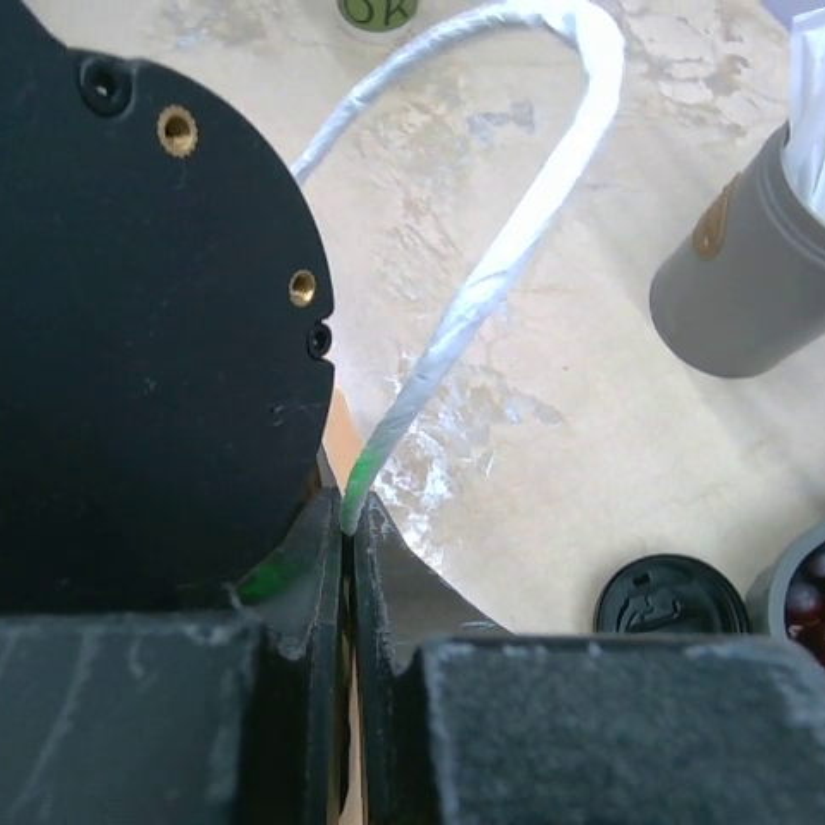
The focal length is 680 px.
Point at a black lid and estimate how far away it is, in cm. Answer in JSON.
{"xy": [664, 593], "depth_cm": 40.9}
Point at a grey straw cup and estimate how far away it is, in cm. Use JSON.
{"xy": [763, 279], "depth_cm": 37.2}
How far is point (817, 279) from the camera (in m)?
0.349
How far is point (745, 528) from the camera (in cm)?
43.5
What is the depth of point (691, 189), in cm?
51.2
